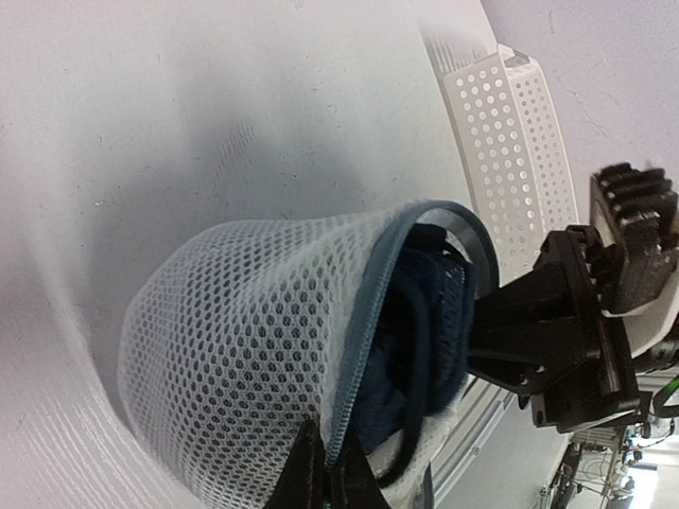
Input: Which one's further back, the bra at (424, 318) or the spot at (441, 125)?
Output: spot at (441, 125)
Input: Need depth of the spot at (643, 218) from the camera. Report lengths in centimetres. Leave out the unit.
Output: 7
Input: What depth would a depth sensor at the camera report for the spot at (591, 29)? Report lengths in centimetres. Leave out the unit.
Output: 44
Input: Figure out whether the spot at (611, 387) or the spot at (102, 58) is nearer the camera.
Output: spot at (611, 387)
